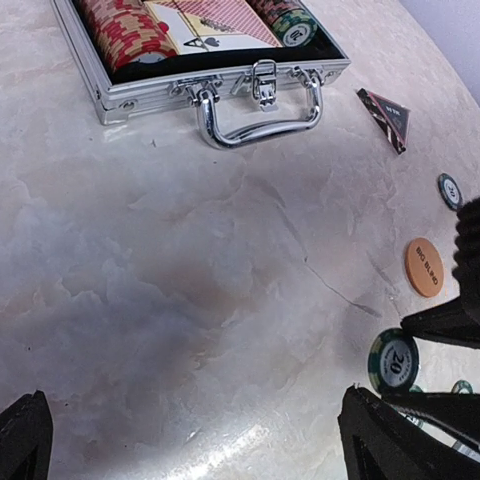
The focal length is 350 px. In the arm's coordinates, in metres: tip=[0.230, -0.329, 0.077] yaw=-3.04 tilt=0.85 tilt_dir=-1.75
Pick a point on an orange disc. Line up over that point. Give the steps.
Orange disc: at (423, 262)
Where the gripper would land: (149, 395)
Gap right in the image ≈ 0.211 m
Gap up in the image ≈ 0.077 m
Image right, in the arm's axes = (cos(yaw), sin(yaw)) = (cos(-3.04), sin(-3.04)) = (-0.995, -0.101)
Image up, in the arm's axes = (-sin(yaw), cos(yaw)) = (0.101, -0.995)
Move = gap right * image right + gap up * image up = 0.211 * (-0.995, -0.101) + 0.077 * (0.101, -0.995) = (-0.202, -0.098) m
New position = tip + move = (0.230, -0.329) + (-0.202, -0.098) = (0.028, -0.427) m
Length of the move = sqrt((-0.202)^2 + (-0.098)^2) = 0.225 m
Lined up before the move (within 0.02 m)? 0.225 >= 0.02, so no
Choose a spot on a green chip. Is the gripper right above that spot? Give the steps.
Green chip: at (394, 357)
Where the gripper would land: (149, 395)
Gap right in the image ≈ 0.123 m
Gap up in the image ≈ 0.010 m
Image right, in the arm's axes = (cos(yaw), sin(yaw)) = (cos(-3.04), sin(-3.04)) = (-0.995, -0.101)
Image up, in the arm's axes = (-sin(yaw), cos(yaw)) = (0.101, -0.995)
Move = gap right * image right + gap up * image up = 0.123 * (-0.995, -0.101) + 0.010 * (0.101, -0.995) = (-0.121, -0.022) m
New position = tip + move = (0.230, -0.329) + (-0.121, -0.022) = (0.109, -0.351) m
Length of the move = sqrt((-0.121)^2 + (-0.022)^2) = 0.123 m
Lined up (within 0.02 m)? 0.123 >= 0.02, so no
